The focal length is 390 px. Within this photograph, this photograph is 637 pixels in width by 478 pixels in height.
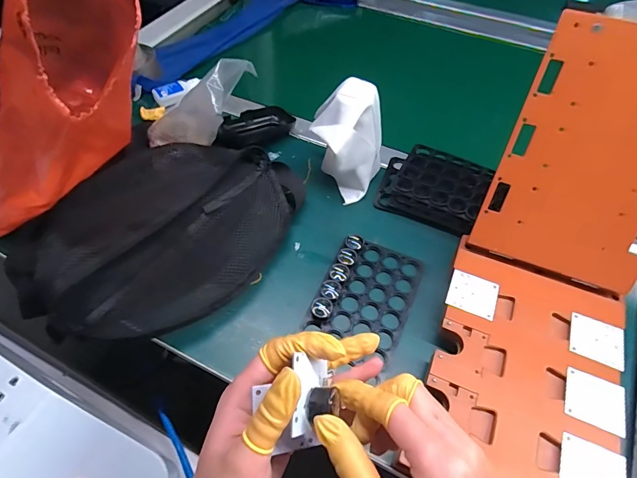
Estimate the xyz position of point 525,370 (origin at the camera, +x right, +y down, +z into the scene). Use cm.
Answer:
(19.0, 12.1, 35.5)

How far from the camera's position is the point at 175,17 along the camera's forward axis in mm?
796

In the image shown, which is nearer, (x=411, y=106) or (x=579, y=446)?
(x=579, y=446)

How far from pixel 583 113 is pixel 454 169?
0.17m

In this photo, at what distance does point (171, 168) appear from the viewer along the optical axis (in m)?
0.48

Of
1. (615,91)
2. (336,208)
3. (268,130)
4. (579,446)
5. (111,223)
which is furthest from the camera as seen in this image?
(268,130)

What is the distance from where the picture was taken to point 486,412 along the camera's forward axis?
33.6 cm

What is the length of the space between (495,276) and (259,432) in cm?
30.1

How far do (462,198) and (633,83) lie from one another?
19.2 cm

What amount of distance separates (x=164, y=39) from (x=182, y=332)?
23.99 inches

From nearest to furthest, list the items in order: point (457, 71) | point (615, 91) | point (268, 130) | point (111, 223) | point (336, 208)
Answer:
point (615, 91) → point (111, 223) → point (336, 208) → point (268, 130) → point (457, 71)

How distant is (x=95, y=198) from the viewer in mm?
436

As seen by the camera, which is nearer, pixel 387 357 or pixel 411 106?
pixel 387 357

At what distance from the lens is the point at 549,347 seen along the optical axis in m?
0.37

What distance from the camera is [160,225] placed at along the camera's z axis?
451 millimetres

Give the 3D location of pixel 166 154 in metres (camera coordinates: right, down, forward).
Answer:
(-0.191, -0.106, 0.484)

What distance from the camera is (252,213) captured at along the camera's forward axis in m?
0.47

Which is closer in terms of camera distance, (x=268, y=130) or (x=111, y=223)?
(x=111, y=223)

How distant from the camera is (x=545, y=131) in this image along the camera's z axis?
0.38 metres

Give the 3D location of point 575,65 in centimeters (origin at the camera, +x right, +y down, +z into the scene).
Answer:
(23.8, -16.0, 35.7)

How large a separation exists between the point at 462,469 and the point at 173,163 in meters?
0.44

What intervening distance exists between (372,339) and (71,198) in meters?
0.38

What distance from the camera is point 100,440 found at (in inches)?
15.56
